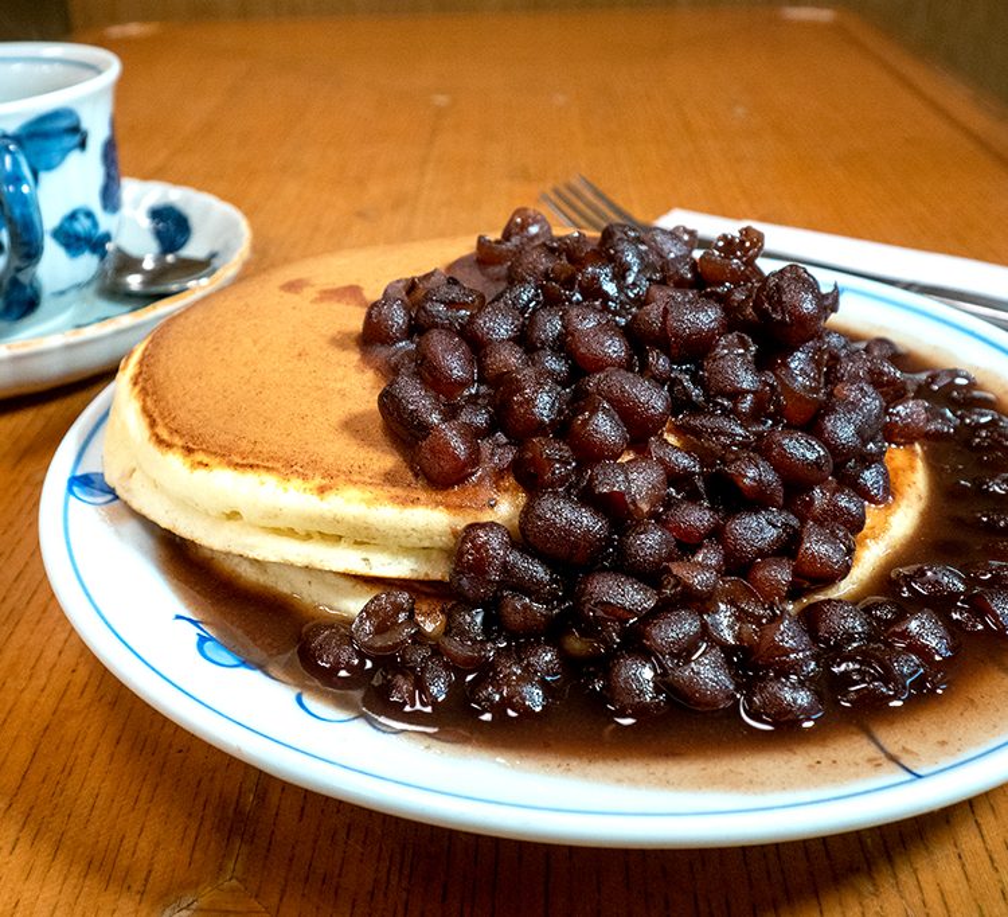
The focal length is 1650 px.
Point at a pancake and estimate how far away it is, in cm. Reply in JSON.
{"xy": [320, 445], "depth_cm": 30.6}
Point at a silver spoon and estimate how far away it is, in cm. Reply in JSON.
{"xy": [152, 273], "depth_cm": 42.7}
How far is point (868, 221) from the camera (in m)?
0.490
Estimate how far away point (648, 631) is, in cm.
28.4
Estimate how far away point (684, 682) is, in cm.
28.0
